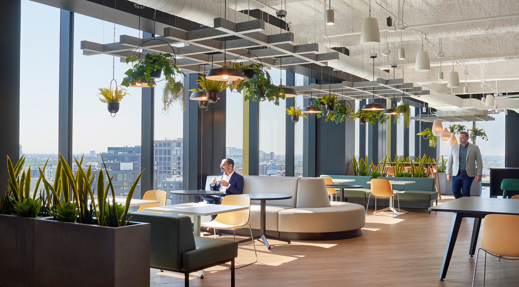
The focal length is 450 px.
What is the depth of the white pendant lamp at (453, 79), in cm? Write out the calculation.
Edge pixels: (453, 70), (453, 87)
True size: about 31.5 cm
Apparent size = 87 - 70 = 17 px
Distance = focal length * true size / apparent size = 450 * 31.5 / 17 = 833.8 cm
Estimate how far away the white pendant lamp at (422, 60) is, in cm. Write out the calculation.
Edge pixels: (422, 50), (422, 71)
True size: about 32.5 cm
Apparent size = 71 - 50 = 21 px
Distance = focal length * true size / apparent size = 450 * 32.5 / 21 = 696.4 cm
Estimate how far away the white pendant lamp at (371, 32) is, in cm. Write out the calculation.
Edge pixels: (369, 16), (369, 45)
True size: about 32.7 cm
Apparent size = 45 - 16 = 29 px
Distance = focal length * true size / apparent size = 450 * 32.7 / 29 = 507.4 cm
